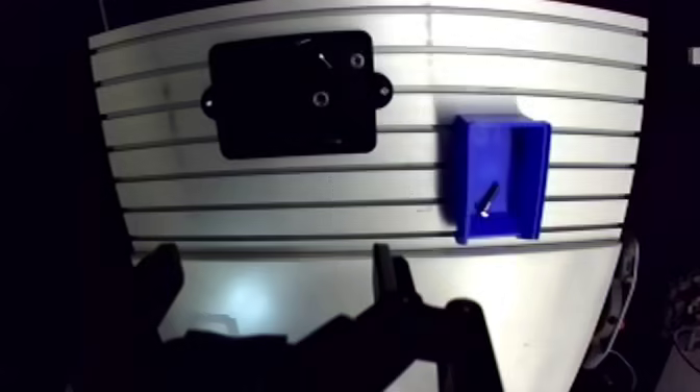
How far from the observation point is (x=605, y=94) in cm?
44.6

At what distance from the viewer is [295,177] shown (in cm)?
52.3

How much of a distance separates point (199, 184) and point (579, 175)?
1.769 feet

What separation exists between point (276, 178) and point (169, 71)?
21.0 centimetres

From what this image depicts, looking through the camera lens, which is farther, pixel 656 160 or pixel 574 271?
pixel 656 160

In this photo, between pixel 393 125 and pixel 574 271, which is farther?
pixel 574 271

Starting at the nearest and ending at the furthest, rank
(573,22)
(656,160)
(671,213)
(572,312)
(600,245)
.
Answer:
1. (573,22)
2. (600,245)
3. (572,312)
4. (656,160)
5. (671,213)

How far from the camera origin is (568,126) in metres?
0.47

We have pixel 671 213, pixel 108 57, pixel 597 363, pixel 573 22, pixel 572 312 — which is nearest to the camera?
pixel 573 22

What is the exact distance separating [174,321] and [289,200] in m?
0.32

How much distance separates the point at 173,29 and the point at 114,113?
0.15 meters

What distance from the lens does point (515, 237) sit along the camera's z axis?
1.640 ft

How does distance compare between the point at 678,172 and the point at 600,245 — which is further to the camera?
the point at 678,172

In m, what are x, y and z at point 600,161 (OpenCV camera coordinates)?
(0.366, -0.066, 0.487)

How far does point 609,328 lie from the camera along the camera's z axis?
587mm

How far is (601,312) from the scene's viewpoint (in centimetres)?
60.7

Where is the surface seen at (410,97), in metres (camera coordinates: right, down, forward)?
(0.080, -0.134, 0.473)

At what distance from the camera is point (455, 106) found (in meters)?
0.47

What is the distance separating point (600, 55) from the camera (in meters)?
0.43

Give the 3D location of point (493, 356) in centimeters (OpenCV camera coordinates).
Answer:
(3.9, 3.9, 9.5)

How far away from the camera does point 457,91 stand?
470mm

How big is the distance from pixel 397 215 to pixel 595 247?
0.32 metres

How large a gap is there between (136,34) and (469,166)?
458 mm
